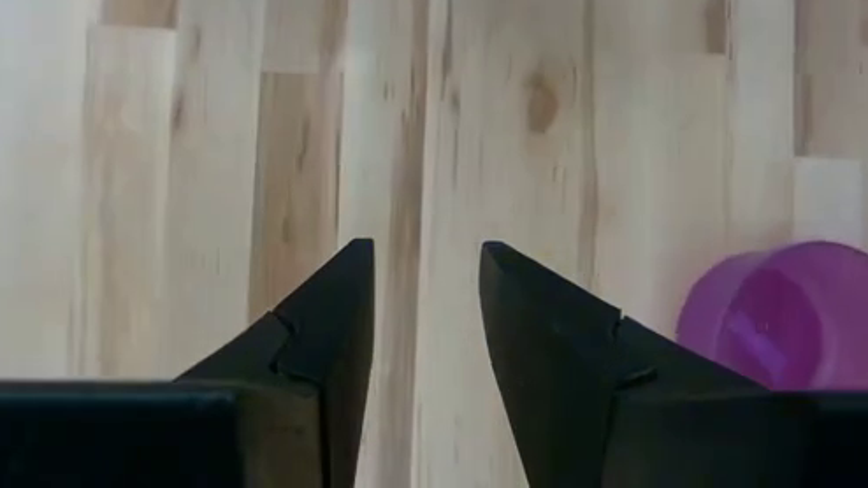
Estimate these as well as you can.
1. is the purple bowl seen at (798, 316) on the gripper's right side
Yes.
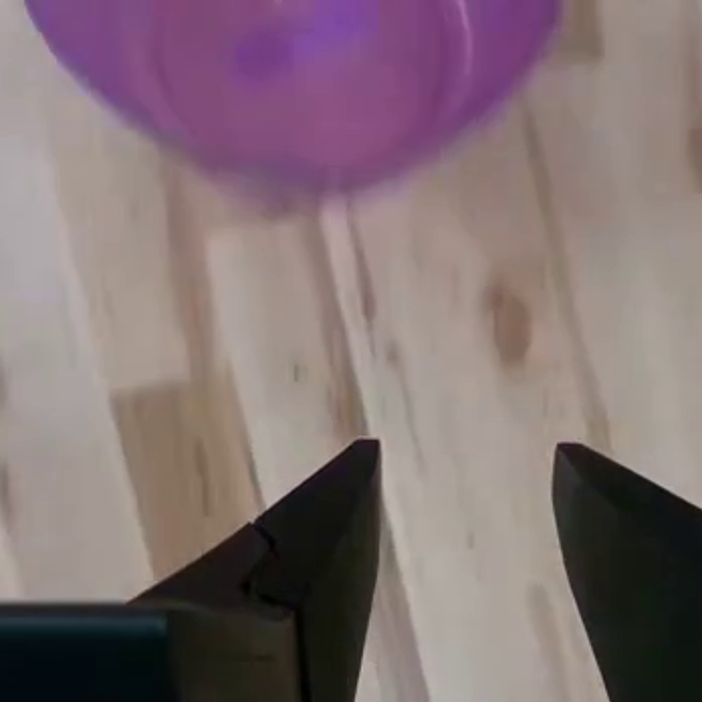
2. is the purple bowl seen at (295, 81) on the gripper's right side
No.
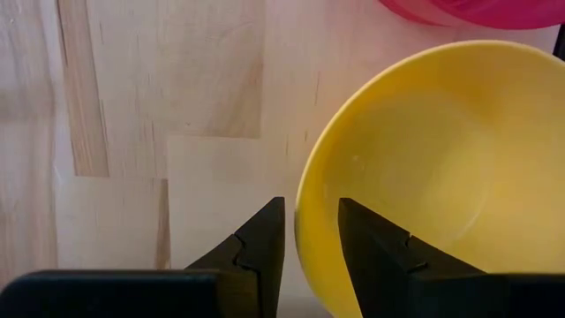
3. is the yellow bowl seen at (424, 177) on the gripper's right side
Yes.
